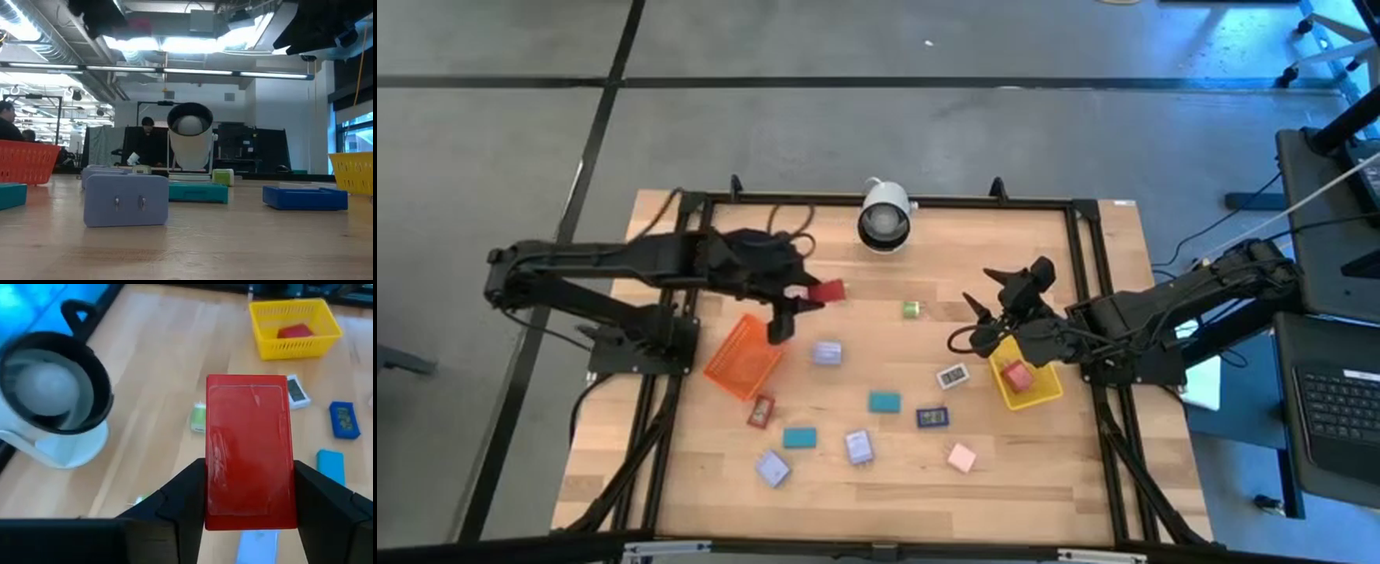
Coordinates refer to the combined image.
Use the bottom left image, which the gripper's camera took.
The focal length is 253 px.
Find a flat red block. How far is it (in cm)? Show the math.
Position in the image: (251, 449)
Endpoints: (251, 375), (251, 529)
Span in the image = 529 - 375 = 154 px
Actual span ~ 5.9 cm
Depth = focal length * actual span / span in the image = 253 * 5.9 / 154 = 9.7 cm
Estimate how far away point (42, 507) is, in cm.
33.3
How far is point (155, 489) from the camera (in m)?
0.350
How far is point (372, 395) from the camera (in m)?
0.446
